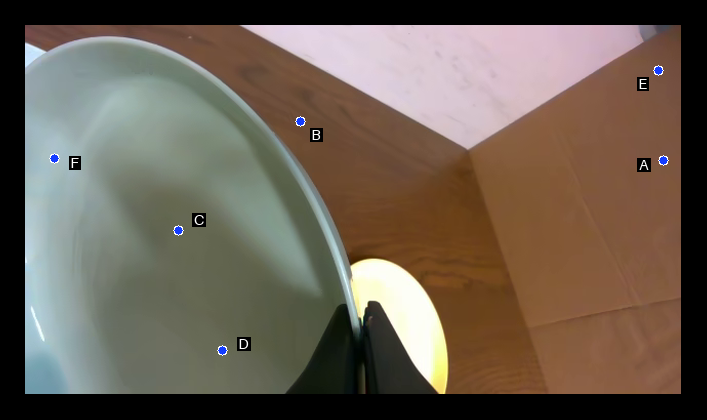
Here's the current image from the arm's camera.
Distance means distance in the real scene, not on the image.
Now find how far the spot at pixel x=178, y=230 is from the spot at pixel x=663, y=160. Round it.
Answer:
69 cm.
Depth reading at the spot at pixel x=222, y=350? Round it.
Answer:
13 cm.
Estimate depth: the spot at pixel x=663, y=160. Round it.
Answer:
52 cm.
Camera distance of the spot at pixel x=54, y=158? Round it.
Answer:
14 cm.
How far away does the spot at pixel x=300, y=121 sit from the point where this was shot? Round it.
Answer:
46 cm.
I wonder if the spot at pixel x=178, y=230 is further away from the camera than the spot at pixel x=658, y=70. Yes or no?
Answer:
No.
